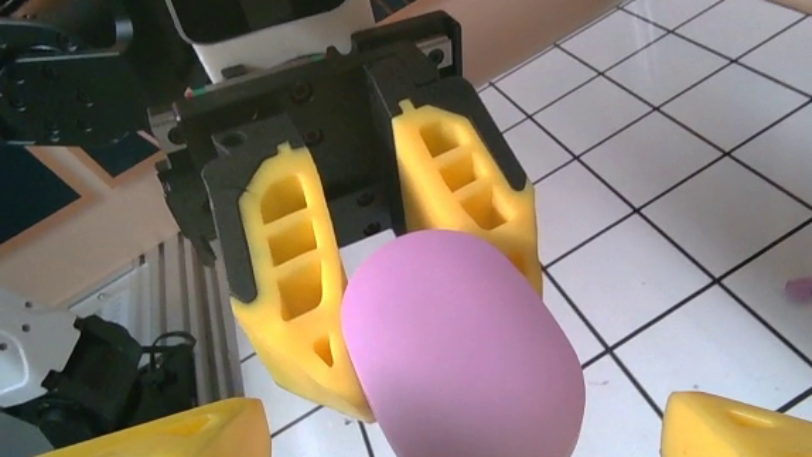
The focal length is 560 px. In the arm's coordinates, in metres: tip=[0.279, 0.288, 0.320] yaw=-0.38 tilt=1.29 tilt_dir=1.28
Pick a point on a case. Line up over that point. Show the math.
Case: at (460, 377)
Going straight down, the gripper lands at: (478, 445)
Error right in the image ≈ -0.002 m
Error up in the image ≈ 0.010 m
Image right, in the arm's axes = (cos(yaw), sin(yaw)) = (cos(-0.38), sin(-0.38)) = (0.929, -0.371)
Image up, in the arm's axes = (-sin(yaw), cos(yaw)) = (0.371, 0.929)
Move = error right × image right + error up × image up = -0.002 × (0.929, -0.371) + 0.010 × (0.371, 0.929) = (0.002, 0.010) m
Target = tip + move = (0.279, 0.288) + (0.002, 0.010) = (0.281, 0.298) m
Length of the move = √(0.002² + 0.010²) = 0.010 m
Lined up before moving (within 0.02 m)? 0.010 < 0.02, so yes
